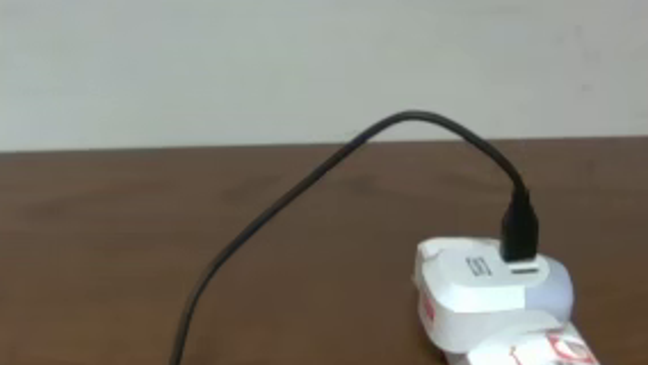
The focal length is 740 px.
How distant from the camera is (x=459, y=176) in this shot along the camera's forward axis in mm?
585

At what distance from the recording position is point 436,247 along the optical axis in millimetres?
378

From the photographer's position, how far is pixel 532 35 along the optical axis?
2.044 ft

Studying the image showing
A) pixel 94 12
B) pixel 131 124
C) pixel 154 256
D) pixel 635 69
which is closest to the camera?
pixel 154 256

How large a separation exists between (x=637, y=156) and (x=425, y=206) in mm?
217

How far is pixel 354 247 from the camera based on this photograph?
481 mm

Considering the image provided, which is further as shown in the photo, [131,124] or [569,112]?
[569,112]

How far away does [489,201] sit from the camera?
1.800 feet

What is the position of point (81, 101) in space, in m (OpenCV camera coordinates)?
(-0.195, -0.064, 0.595)

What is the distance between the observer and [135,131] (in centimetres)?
61.3

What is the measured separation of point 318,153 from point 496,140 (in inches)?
6.30

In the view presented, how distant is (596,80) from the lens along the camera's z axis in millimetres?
649

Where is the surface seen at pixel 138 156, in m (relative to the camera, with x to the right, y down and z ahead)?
(-0.152, -0.021, 0.606)

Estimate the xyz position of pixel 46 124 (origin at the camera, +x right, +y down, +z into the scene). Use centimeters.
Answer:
(-22.5, -4.7, 60.0)

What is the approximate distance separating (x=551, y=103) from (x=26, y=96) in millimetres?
436

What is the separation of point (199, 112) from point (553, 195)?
287 millimetres

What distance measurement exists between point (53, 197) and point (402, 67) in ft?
0.965

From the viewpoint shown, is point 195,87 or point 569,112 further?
point 569,112

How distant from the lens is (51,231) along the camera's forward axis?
0.489 metres

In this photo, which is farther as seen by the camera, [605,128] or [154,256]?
[605,128]

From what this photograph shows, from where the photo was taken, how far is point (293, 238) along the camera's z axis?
49.1cm

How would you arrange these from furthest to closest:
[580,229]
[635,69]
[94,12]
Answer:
[635,69] → [94,12] → [580,229]

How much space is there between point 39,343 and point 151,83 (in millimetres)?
272
